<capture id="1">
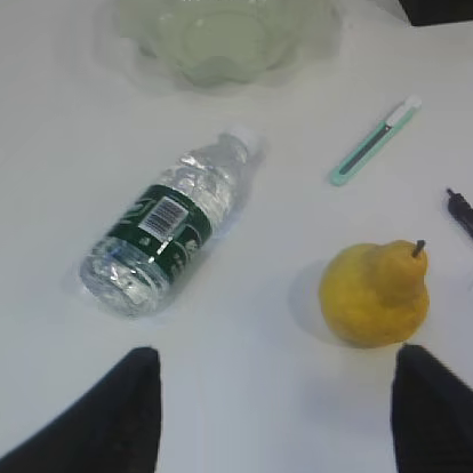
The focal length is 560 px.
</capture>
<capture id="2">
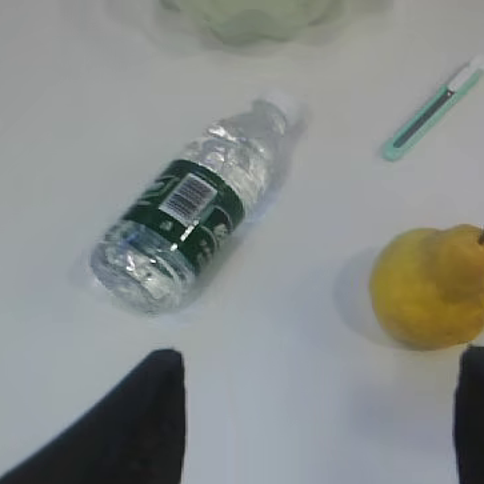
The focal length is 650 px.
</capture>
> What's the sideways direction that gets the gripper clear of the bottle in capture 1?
right
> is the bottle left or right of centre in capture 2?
left
